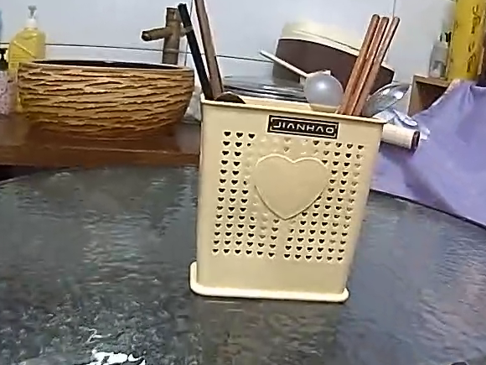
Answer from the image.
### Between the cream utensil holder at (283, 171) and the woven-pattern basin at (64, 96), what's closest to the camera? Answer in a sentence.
From the camera's viewpoint, the closer of the cream utensil holder at (283, 171) and the woven-pattern basin at (64, 96) is the cream utensil holder.

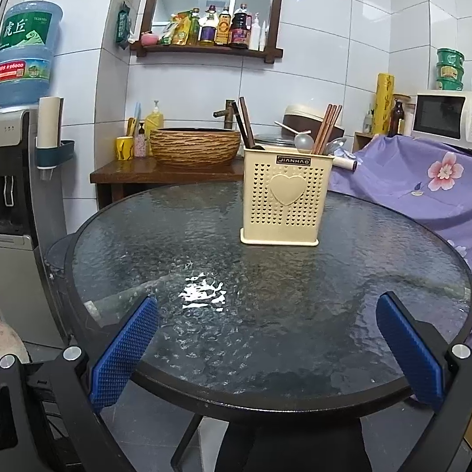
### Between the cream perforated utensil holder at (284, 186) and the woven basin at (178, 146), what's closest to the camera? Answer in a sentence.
From the camera's viewpoint, the closer of the cream perforated utensil holder at (284, 186) and the woven basin at (178, 146) is the cream perforated utensil holder.

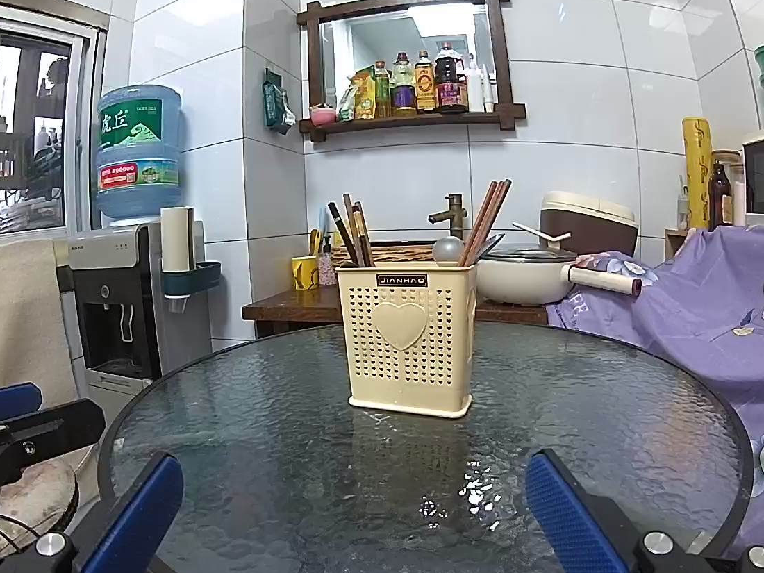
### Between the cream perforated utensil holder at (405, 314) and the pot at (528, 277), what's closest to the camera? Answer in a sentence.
From the camera's viewpoint, the closer of the cream perforated utensil holder at (405, 314) and the pot at (528, 277) is the cream perforated utensil holder.

